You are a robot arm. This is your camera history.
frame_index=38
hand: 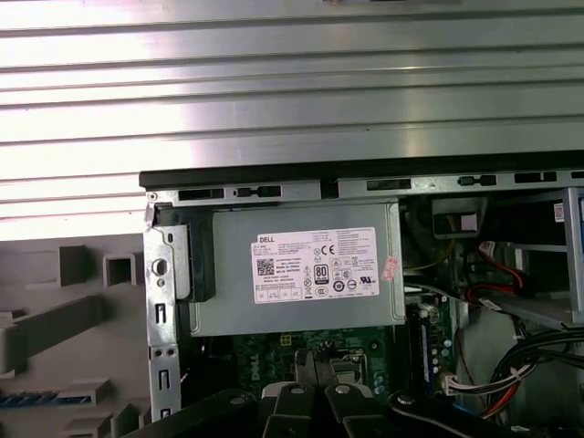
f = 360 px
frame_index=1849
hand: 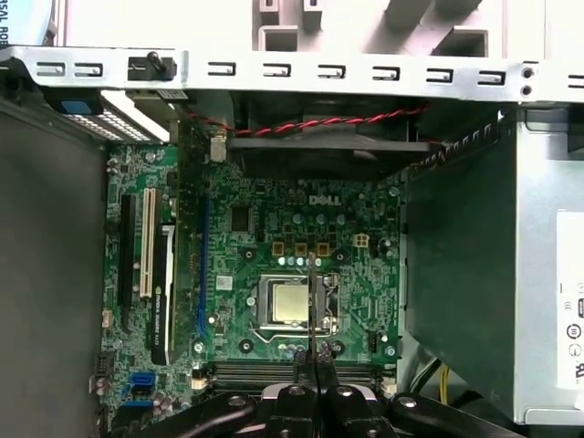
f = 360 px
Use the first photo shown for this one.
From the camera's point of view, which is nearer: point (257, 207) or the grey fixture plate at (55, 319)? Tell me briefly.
Point (257, 207) is in front.

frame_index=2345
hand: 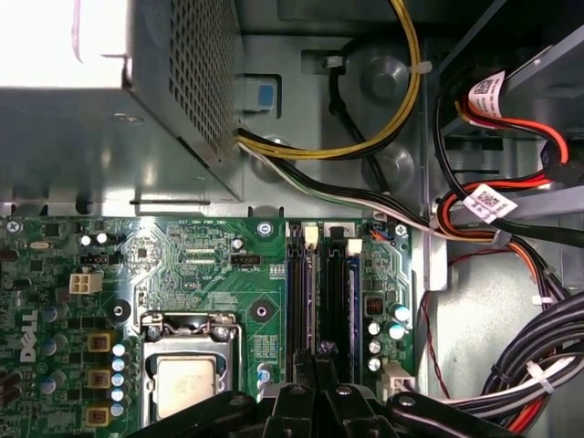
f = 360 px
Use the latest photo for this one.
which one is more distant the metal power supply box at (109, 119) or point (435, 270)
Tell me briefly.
The farther one is point (435, 270).

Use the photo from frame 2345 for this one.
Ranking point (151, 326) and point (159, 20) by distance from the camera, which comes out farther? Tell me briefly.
That's point (151, 326).

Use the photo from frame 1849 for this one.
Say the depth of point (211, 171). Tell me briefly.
About 300 mm.

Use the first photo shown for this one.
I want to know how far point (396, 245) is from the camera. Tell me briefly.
Its depth is about 225 mm.

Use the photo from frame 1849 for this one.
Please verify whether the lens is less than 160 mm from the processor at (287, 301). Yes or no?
no

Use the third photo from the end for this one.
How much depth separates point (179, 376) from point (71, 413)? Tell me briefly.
That's about 156 mm.

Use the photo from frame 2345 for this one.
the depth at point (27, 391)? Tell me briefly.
186 mm or so.

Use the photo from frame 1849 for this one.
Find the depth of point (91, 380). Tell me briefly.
Looks like 275 mm.

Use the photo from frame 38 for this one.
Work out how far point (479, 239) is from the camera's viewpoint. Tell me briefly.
325 mm or so.

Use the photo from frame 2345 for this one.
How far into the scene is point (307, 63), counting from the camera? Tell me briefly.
The camera is 212 mm from point (307, 63).

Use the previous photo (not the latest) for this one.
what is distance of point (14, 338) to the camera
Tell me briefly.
It's about 204 mm away.

